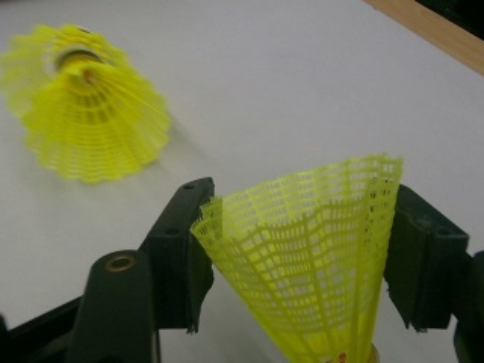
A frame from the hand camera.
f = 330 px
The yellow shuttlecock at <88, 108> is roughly 0.060 m across.
